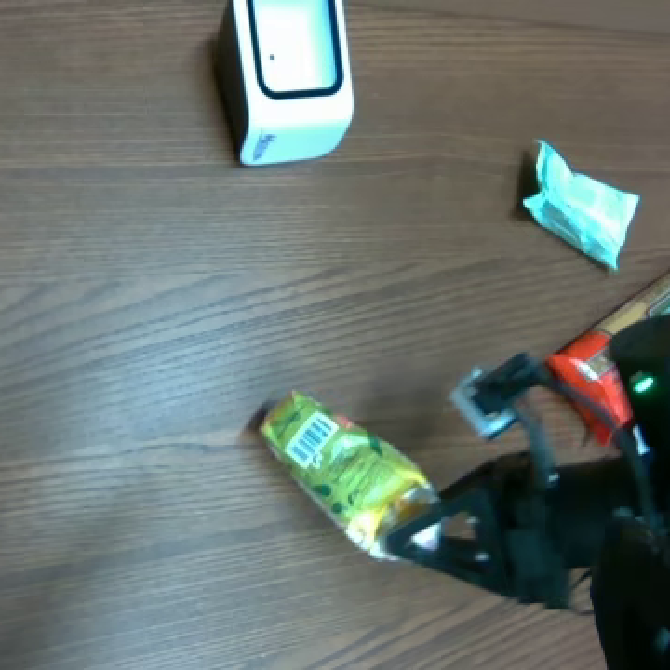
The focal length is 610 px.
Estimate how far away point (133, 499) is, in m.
0.423
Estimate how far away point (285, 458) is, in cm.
41.5
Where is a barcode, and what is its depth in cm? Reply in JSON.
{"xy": [319, 428], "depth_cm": 40.7}
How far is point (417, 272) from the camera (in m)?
0.531
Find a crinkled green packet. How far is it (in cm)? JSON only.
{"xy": [579, 207], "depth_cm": 56.8}
